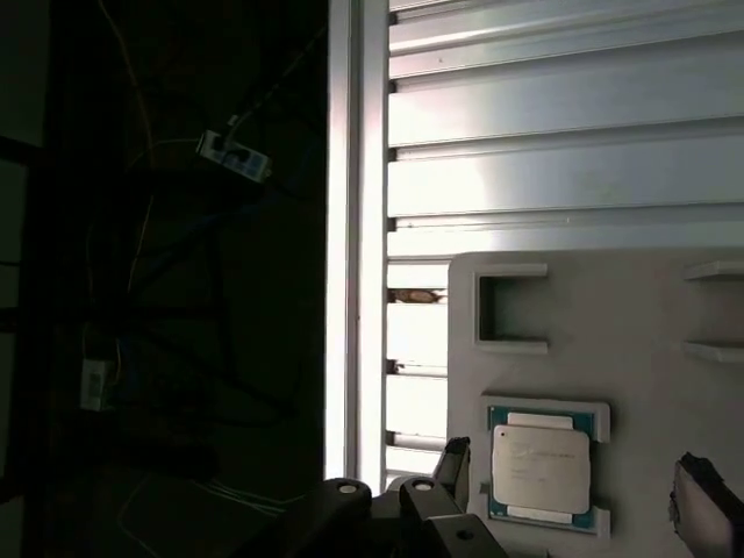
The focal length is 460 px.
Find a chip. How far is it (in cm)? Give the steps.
Pixel: (537, 467)
Opposite edges: (491, 465), (590, 473)
Span in pixels = sqrt((590 - 491)**2 + (473 - 465)**2) = 99 px
Real span ~ 4.3 cm
Distance from the camera = focal length * real span / span in pixels = 460 * 4.3 / 99 = 20.0 cm
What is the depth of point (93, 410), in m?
1.32
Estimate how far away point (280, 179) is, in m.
1.12
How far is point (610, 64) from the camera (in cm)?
21.5
